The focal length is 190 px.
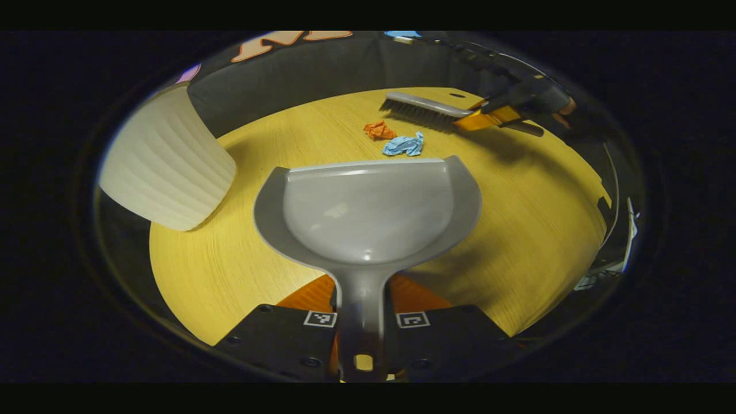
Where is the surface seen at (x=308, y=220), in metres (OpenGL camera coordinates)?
(-0.057, -0.013, -0.169)

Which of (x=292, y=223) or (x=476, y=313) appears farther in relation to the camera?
(x=292, y=223)

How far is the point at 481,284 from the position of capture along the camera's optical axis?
0.412 ft

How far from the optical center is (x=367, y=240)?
0.155 metres

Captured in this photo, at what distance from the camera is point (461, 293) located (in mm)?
124

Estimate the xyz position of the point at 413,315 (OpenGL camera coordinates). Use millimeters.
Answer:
(21, -57, -71)

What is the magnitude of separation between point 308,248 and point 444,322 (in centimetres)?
12.7

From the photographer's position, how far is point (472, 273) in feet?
0.436

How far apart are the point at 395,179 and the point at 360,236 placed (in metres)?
0.077

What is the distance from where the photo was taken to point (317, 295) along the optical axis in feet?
0.314

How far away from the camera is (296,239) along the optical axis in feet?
0.515

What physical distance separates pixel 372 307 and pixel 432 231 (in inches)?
3.51

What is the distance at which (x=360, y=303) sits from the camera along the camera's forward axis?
0.101m

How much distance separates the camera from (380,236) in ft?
0.511

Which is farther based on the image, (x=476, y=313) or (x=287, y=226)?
(x=287, y=226)

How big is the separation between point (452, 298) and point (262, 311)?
138 mm

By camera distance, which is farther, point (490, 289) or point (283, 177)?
point (283, 177)

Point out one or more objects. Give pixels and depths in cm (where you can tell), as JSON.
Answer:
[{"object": "yellow wood-grain table", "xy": [517, 229]}, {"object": "dustpan", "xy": [368, 213], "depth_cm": 16.9}, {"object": "bin", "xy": [164, 166]}]
